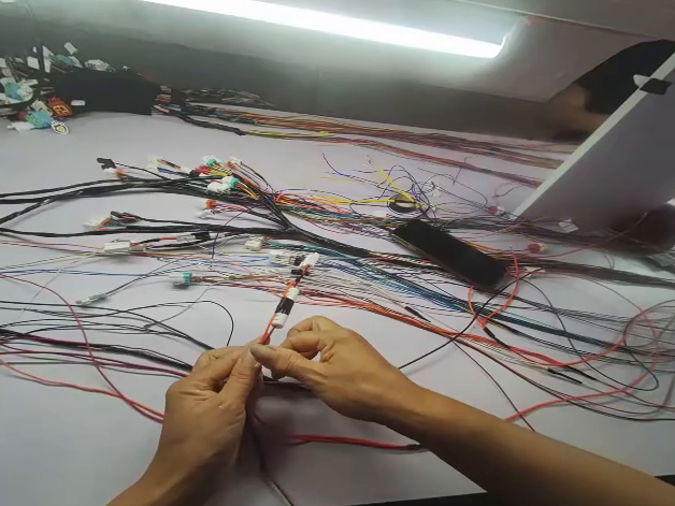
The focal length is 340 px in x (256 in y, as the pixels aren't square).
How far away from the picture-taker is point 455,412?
21.7 centimetres

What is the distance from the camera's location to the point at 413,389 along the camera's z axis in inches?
8.91

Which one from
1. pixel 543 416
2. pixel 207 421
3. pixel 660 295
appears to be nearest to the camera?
pixel 207 421

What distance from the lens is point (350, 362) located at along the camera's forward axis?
0.786ft

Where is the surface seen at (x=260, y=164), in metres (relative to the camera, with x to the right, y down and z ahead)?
(-0.139, -0.211, 0.602)

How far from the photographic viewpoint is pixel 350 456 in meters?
0.284

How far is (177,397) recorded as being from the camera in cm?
24.2

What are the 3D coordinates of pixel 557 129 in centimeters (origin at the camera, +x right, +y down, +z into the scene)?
(77.0, -58.1, 120.7)

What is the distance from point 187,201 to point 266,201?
0.111 m

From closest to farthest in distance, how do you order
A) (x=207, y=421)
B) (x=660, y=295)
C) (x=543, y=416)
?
1. (x=207, y=421)
2. (x=543, y=416)
3. (x=660, y=295)

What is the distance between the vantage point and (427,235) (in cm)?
62.7

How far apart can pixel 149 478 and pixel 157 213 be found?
1.237ft

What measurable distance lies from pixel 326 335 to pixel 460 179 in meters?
0.578

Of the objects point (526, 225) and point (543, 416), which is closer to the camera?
point (543, 416)

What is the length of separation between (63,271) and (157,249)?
0.097 metres

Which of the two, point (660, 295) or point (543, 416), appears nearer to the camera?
point (543, 416)

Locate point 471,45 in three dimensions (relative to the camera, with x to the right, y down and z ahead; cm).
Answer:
(10.4, -21.7, 26.5)

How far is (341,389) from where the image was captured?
229 mm

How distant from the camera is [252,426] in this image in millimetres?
287

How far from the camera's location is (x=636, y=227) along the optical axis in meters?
0.634

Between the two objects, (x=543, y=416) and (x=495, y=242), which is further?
(x=495, y=242)

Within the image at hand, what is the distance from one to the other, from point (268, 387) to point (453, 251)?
45.4 centimetres

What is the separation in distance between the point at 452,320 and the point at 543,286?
0.593 feet
